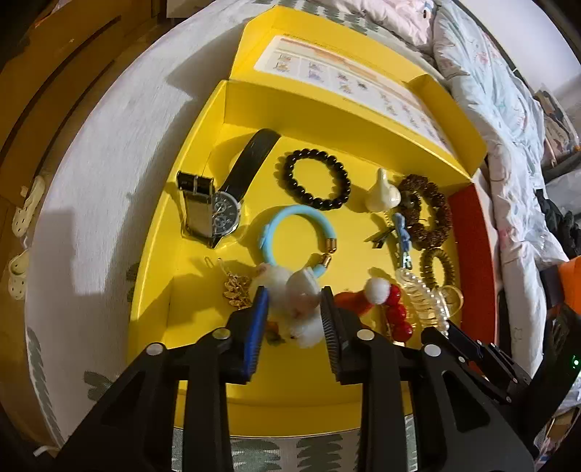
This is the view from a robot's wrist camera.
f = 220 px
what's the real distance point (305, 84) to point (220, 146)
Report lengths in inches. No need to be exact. around 4 inches
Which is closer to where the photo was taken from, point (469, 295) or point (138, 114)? point (138, 114)
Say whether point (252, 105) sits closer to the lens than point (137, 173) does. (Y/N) N
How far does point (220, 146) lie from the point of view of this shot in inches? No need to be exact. around 8 inches
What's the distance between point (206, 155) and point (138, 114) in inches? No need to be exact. around 4 inches
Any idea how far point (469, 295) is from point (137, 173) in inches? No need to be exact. around 15 inches
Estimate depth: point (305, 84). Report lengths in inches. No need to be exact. around 7 inches
